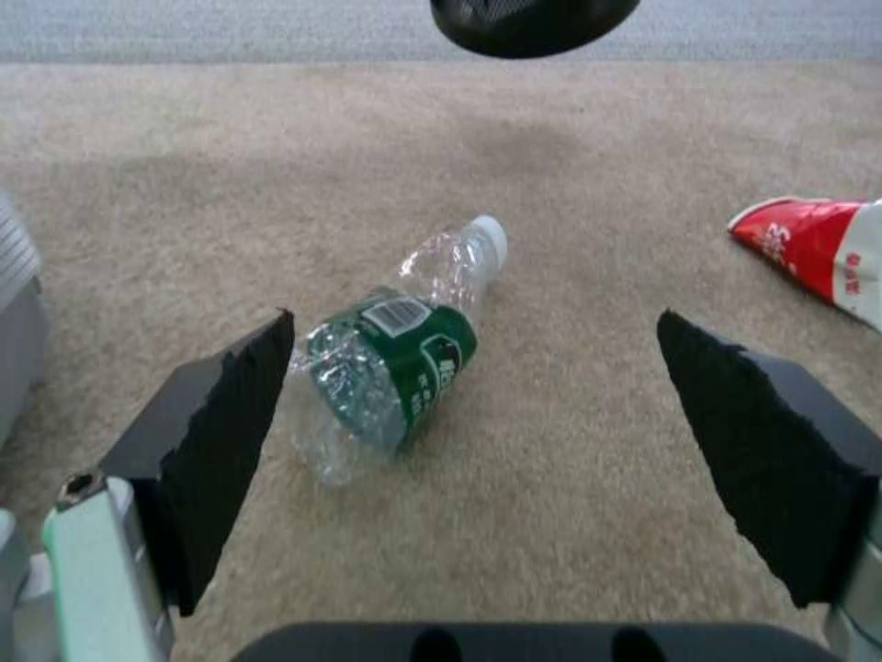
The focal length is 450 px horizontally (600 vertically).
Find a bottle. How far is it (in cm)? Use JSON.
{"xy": [375, 366], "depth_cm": 20.4}
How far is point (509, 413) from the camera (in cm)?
25.8
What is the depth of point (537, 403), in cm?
26.2
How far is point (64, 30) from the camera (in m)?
0.824
